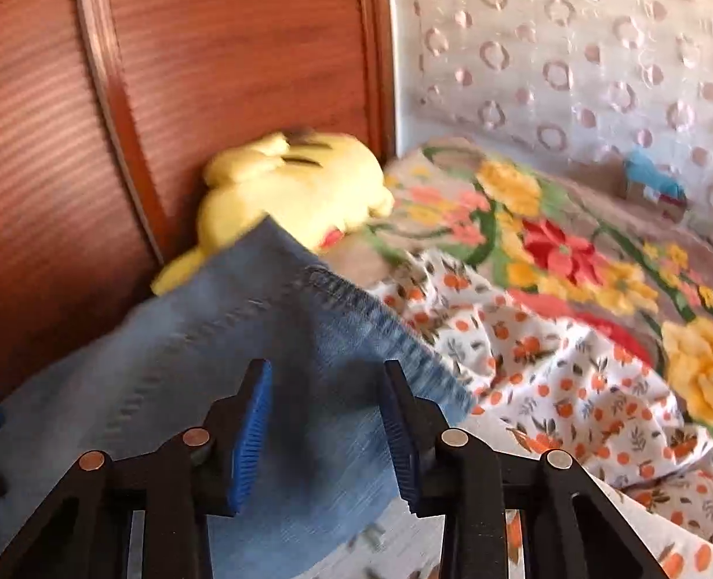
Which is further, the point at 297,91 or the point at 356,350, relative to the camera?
the point at 297,91

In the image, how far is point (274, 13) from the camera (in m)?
0.559

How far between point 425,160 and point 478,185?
16.9cm

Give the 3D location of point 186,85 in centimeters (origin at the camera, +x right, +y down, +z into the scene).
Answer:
(-28.7, -35.3, 50.6)

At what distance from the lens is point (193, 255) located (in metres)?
0.566

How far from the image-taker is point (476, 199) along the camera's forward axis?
0.778 metres

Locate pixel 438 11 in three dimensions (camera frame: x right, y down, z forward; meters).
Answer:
(0.416, -1.284, 1.301)

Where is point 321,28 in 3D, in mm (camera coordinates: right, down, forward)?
(-67, -593, 668)

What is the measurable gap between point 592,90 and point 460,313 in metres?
1.366

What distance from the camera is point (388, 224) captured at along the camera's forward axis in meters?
0.658

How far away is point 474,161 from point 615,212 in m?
0.423

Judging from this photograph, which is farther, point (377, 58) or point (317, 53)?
point (377, 58)

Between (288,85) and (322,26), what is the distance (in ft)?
0.578

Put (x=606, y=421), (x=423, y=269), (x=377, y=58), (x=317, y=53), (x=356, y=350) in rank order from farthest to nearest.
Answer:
(x=377, y=58) → (x=317, y=53) → (x=423, y=269) → (x=606, y=421) → (x=356, y=350)

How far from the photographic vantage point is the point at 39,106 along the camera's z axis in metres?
0.336

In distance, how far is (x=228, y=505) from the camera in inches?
2.40

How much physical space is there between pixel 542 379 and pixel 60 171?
2.556 ft

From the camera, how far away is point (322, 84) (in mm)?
753

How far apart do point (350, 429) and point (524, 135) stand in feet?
5.658

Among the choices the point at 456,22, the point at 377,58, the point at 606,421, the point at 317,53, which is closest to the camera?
the point at 606,421

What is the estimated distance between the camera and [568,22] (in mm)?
990

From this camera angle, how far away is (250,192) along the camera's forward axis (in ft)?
1.620

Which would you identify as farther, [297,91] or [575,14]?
[575,14]
